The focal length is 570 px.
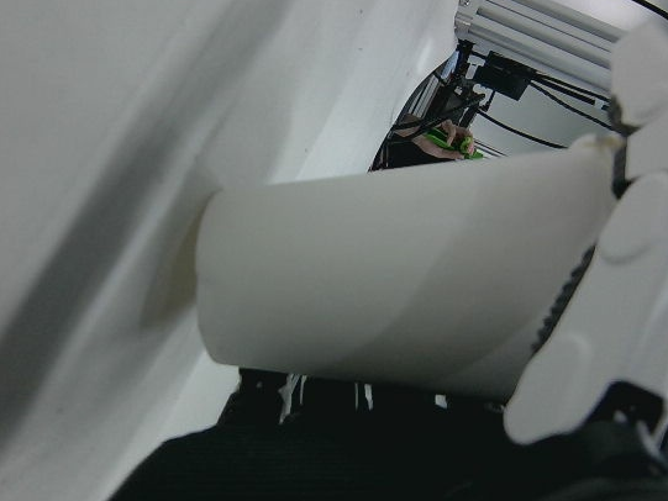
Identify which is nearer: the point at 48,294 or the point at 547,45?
the point at 48,294

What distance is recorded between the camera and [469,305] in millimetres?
107

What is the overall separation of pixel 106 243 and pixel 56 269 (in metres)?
0.015

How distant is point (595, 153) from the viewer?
10.8cm

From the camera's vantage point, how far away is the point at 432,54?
536mm

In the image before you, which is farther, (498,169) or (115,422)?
(115,422)

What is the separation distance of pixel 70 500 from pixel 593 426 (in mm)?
152

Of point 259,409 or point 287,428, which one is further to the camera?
point 259,409

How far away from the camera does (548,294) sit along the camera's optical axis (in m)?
0.103

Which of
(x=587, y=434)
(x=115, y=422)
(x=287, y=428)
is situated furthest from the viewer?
(x=115, y=422)

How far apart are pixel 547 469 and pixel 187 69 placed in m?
0.098

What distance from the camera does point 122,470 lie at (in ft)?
0.661

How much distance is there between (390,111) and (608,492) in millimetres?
451

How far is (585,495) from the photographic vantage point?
0.066 meters

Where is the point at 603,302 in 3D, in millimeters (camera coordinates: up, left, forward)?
(-7, -36, 76)

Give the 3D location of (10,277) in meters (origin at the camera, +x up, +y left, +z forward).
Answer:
(-0.004, 0.052, 0.092)

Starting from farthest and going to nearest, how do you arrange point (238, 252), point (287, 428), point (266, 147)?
point (266, 147) → point (238, 252) → point (287, 428)

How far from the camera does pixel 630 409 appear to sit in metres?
0.071

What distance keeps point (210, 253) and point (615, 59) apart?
8.9cm

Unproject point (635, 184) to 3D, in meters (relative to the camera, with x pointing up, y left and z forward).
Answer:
(0.009, -0.043, 0.082)

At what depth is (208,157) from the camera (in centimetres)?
14.9

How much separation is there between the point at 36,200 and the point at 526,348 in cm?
8.8

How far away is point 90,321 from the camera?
0.417 ft
